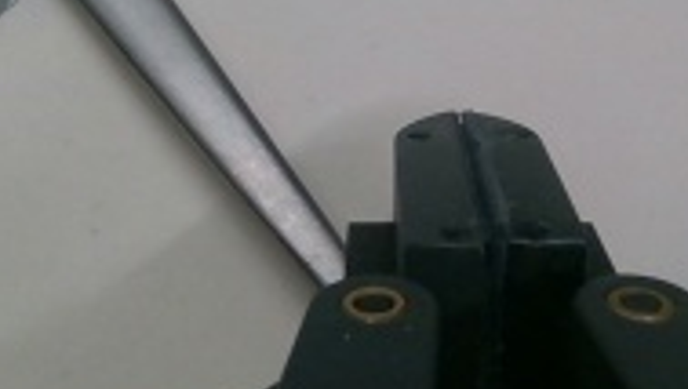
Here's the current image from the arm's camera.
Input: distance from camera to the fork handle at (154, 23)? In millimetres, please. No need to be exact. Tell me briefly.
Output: Depth: 118 mm.
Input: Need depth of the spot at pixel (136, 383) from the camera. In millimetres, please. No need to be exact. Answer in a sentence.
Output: The spot at pixel (136, 383) sits about 102 mm away.
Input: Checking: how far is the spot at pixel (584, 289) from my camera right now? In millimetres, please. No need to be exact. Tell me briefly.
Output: Maybe 76 mm.
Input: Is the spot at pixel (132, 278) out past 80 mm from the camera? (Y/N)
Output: Y.
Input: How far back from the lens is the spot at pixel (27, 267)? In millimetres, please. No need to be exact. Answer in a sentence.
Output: It's roughly 104 mm from the lens.
